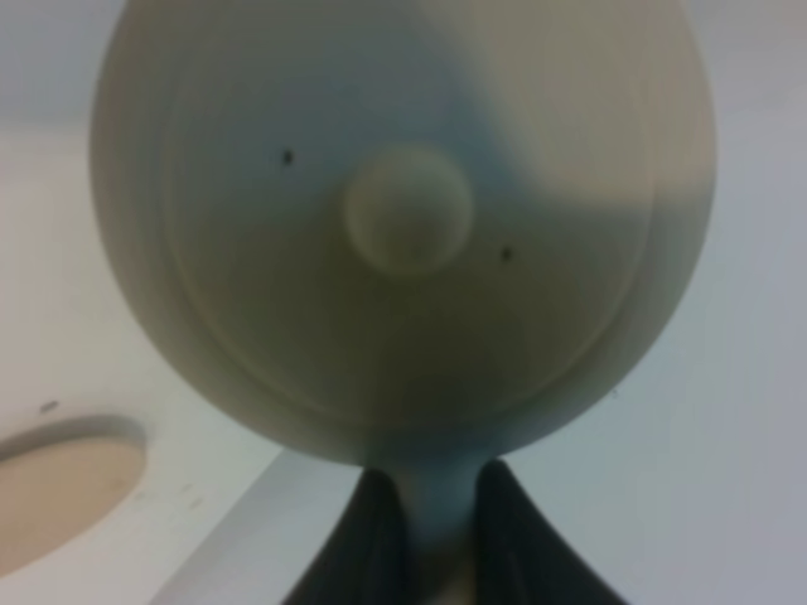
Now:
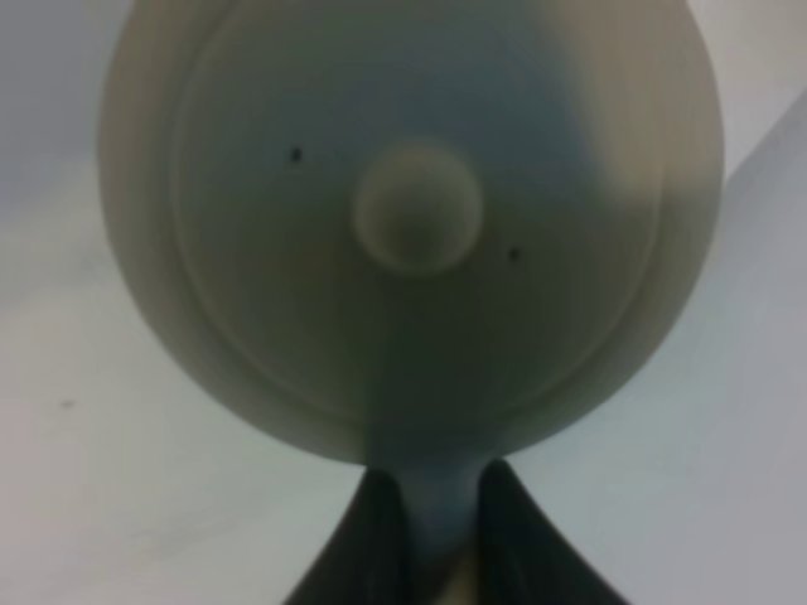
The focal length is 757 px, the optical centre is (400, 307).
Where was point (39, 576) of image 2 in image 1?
out of view
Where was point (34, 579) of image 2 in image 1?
out of view
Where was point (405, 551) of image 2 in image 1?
on the gripper
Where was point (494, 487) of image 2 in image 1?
on the gripper
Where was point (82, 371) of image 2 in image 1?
out of view
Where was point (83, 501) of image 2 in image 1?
out of view
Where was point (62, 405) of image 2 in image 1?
out of view
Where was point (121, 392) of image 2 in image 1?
out of view
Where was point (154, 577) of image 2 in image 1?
out of view
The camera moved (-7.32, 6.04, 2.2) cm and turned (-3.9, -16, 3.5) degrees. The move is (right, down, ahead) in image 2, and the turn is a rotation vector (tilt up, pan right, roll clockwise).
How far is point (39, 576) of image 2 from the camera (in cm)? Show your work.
Same point in image 1: out of view, so can't triangulate
Estimated depth ≈ 33.9 cm
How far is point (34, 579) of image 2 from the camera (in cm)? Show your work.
Same point in image 1: out of view, so can't triangulate
Estimated depth ≈ 33.8 cm
